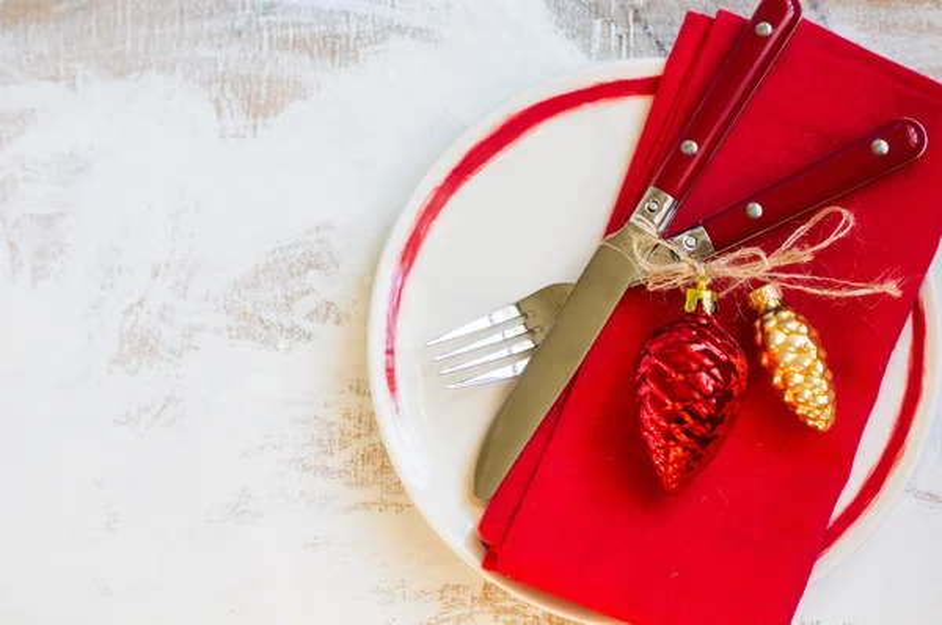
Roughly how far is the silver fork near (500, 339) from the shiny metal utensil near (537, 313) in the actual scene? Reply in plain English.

roughly 1.8 centimeters

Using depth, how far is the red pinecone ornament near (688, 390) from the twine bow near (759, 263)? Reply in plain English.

That's roughly 5.8 centimeters.

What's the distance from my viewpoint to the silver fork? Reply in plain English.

Close to 54.8 centimeters.

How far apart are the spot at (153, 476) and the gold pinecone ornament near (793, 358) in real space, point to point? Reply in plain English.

The distance is about 26.4 centimeters.

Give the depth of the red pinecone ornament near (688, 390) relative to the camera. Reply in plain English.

Looks like 50.4 centimeters.

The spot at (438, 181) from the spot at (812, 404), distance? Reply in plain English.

It comes to 16.8 centimeters.

